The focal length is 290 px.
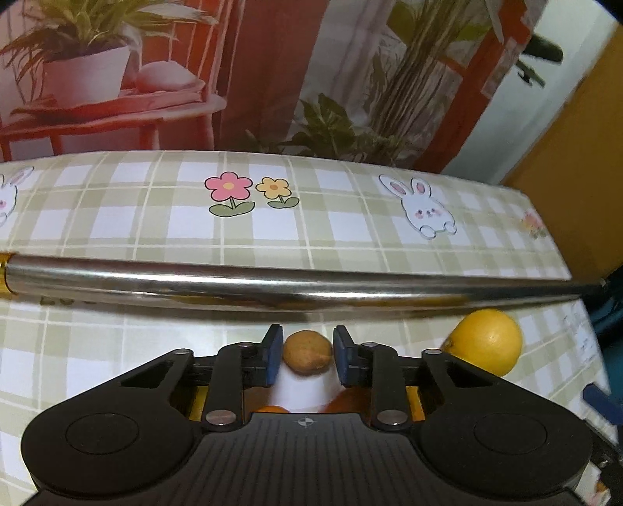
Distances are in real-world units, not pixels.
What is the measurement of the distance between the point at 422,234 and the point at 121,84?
43.1 centimetres

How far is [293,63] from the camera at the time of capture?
34.2 cm

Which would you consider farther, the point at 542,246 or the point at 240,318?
the point at 542,246

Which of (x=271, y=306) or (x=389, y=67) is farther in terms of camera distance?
(x=389, y=67)

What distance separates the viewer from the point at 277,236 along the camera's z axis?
220mm

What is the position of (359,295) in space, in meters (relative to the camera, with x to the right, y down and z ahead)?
(0.034, 0.022, 0.184)

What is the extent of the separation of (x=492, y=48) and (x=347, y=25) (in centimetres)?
28.0

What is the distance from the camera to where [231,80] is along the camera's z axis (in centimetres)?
34.4

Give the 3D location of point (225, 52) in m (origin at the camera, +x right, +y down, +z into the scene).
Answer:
(-0.108, -0.279, 0.303)

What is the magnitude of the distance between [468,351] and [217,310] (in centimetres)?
17.1

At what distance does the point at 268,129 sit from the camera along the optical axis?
437 mm

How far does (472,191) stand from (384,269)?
0.233 metres

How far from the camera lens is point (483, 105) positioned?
443mm

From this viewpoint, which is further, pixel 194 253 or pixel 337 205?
pixel 337 205

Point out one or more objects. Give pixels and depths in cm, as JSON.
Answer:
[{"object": "long shiny metal rod", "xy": [296, 283], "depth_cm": 17.3}, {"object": "small round brown fruit", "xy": [308, 351], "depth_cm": 15.7}, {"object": "checked tablecloth", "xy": [155, 209], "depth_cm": 20.4}, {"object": "yellow lemon", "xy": [486, 346], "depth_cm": 16.4}]

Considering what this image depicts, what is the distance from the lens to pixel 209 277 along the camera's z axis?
16.0 cm

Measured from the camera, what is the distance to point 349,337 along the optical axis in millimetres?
126

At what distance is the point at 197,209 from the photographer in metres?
0.215
